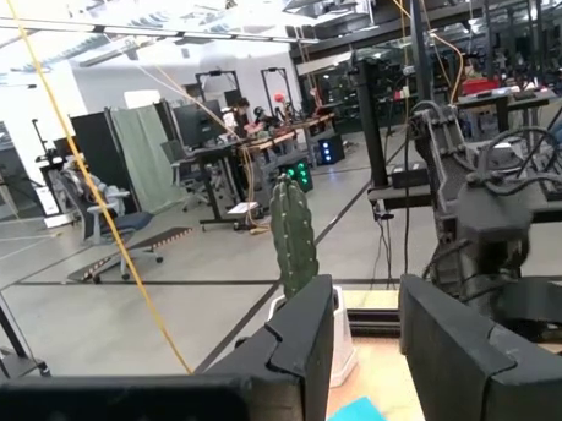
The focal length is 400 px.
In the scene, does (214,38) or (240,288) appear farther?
(214,38)

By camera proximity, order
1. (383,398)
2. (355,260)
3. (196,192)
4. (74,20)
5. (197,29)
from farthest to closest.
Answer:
(196,192)
(197,29)
(74,20)
(355,260)
(383,398)

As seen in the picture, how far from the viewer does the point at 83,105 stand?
206.57 inches

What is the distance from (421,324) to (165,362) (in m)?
2.40

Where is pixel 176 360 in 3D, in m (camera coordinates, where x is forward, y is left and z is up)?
(2.239, 0.568, -0.830)

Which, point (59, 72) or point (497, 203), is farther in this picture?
point (59, 72)

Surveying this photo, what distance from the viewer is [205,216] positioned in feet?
16.60

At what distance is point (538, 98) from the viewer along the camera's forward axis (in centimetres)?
295.7

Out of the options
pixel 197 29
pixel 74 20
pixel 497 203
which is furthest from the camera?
pixel 197 29

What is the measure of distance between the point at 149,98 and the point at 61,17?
1.45 meters

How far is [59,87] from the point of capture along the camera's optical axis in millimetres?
5116

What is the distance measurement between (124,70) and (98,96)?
46.1 cm

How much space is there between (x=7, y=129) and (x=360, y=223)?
14.564 feet

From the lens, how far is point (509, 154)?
46.17 inches

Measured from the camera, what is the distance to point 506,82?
3.31 meters

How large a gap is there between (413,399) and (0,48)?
5711 millimetres

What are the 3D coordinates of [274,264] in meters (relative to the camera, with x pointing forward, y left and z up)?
(3.288, 0.041, -0.451)

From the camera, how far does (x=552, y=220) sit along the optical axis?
1.01 m

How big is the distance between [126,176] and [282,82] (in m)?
2.33

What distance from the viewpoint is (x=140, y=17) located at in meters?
4.57

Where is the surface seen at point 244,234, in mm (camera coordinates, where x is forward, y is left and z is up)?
(4228, 371, -253)

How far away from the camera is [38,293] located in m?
3.83

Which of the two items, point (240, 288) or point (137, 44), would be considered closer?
point (240, 288)
